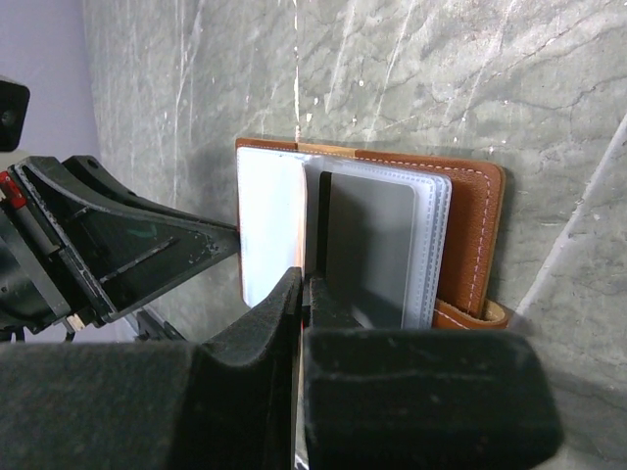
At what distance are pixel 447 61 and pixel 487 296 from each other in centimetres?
7.6

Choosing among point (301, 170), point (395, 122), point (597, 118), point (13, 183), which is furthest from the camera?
point (13, 183)

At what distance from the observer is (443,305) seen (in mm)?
132

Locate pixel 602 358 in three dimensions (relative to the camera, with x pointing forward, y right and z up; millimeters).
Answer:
(100, 74, -33)

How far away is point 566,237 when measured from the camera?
102 millimetres

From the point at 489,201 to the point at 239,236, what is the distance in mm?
150

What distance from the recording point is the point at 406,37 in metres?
0.13

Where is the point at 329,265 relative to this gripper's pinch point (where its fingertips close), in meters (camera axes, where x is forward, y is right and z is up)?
(0.024, 0.007, 0.002)

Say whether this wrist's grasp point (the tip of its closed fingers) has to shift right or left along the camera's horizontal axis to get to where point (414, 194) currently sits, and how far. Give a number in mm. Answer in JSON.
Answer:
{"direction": "right", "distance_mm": 34}

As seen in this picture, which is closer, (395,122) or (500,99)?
(500,99)

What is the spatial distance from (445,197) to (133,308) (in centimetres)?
19.4

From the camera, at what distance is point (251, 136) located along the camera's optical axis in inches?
8.76

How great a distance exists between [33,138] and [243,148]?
19.79 inches

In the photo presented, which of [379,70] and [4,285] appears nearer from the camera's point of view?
[379,70]

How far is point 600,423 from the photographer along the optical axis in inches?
4.03

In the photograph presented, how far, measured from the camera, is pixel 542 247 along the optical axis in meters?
0.11

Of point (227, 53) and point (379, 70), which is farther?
point (227, 53)

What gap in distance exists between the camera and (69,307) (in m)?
0.22

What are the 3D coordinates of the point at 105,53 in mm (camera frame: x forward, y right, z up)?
(463, -262, 218)

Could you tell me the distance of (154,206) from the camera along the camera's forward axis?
0.738 ft

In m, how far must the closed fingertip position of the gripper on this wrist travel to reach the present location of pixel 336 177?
0.04

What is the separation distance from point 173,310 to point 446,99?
352 mm

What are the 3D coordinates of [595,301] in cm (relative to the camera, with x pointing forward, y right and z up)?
(9.9, 7.1, -1.8)

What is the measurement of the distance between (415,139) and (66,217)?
0.641 feet

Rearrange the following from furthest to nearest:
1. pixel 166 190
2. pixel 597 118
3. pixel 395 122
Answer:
pixel 166 190 → pixel 395 122 → pixel 597 118

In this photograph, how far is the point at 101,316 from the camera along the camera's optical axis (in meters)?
0.23

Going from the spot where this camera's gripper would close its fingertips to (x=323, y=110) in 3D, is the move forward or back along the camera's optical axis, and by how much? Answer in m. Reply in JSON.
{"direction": "forward", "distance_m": 0.021}
